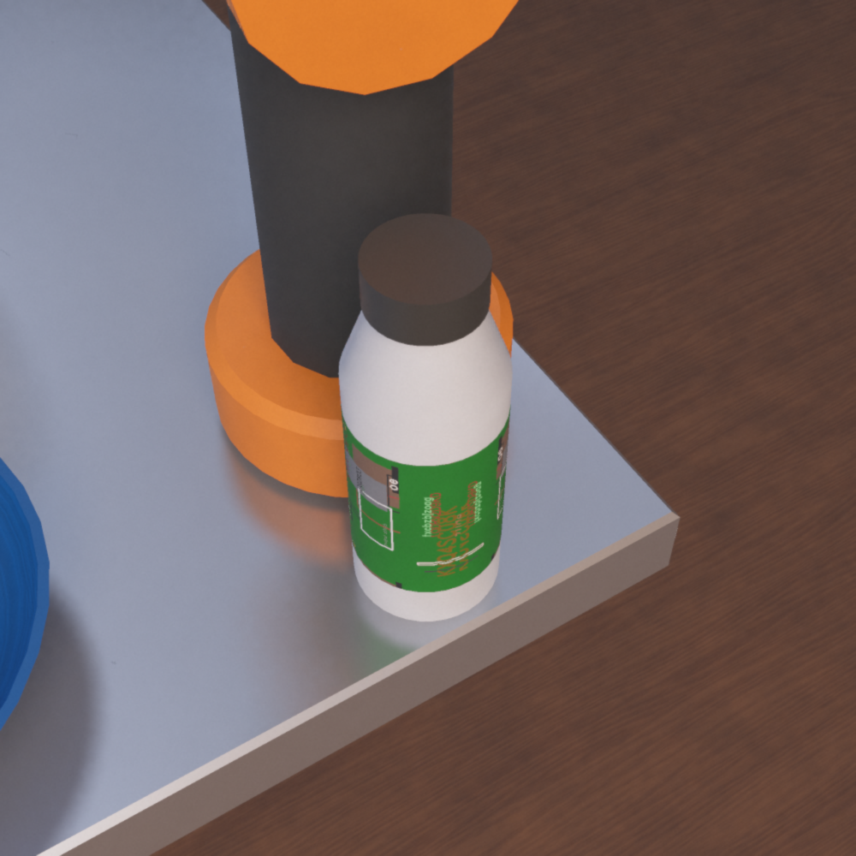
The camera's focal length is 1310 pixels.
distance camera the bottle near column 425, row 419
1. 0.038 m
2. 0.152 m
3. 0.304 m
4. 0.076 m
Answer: 3
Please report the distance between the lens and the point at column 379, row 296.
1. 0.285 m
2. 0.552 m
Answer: 1
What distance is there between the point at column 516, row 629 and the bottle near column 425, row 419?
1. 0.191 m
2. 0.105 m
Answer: 2
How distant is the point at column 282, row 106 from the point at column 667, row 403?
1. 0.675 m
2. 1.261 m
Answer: 2
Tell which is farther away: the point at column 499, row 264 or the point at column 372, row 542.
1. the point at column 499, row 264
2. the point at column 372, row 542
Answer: 1
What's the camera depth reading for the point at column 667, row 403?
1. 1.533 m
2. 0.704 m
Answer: 1
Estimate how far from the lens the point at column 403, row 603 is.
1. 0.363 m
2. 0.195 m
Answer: 1
